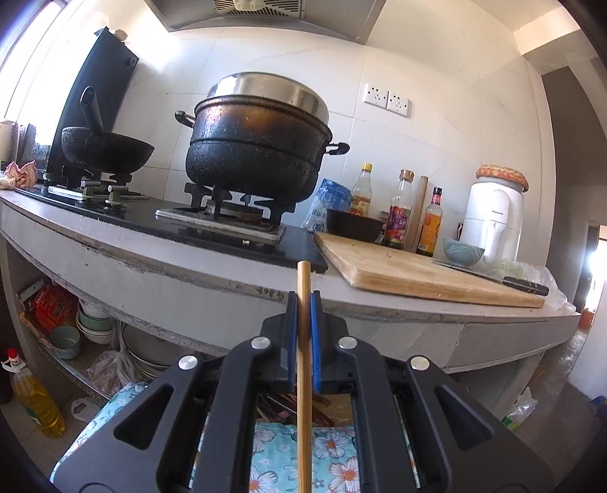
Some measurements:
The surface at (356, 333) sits 185 mm from the camera.
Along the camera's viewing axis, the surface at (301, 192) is 411 mm out.
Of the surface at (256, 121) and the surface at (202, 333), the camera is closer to the surface at (202, 333).
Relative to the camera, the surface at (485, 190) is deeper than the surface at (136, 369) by 202 mm.
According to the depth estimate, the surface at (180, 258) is 186 mm from the camera.
